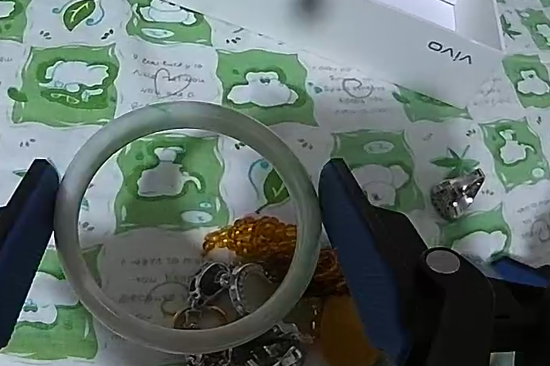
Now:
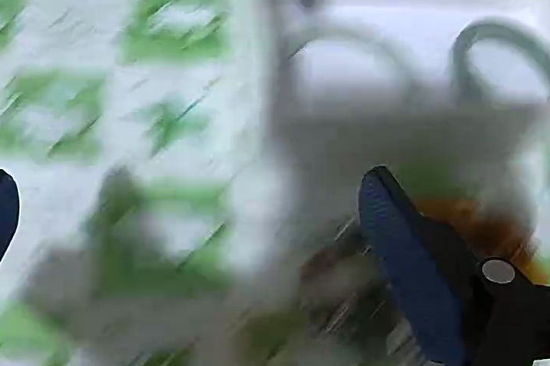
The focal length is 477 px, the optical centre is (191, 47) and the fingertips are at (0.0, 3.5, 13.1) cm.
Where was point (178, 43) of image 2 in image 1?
[67, 102]
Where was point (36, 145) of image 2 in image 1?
out of view
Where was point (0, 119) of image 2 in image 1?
out of view
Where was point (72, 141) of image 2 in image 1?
out of view
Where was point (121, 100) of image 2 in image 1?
[10, 159]
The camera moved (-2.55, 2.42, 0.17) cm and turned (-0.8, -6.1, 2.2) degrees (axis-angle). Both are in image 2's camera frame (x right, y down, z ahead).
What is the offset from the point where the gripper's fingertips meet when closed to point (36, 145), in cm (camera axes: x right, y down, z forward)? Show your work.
In image 1: out of view, so can't triangulate
Depth ≈ 16.9 cm
Right of the camera ≈ -5.8 cm
Down from the camera ≈ 3.7 cm
From the fingertips = (right, down, depth) − fingertips = (-5.8, 3.7, 16.9) − (0.0, 3.5, 13.1) = (-5.8, 0.2, 3.8) cm
Between the fingers? no
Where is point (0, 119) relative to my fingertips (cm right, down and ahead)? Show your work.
In image 1: out of view, so can't triangulate
Depth ≈ 17.5 cm
Right of the camera ≈ -7.5 cm
Down from the camera ≈ 2.8 cm
From the fingertips = (right, down, depth) − fingertips = (-7.5, 2.8, 17.5) − (0.0, 3.5, 13.1) = (-7.5, -0.7, 4.4) cm
Between the fingers? no
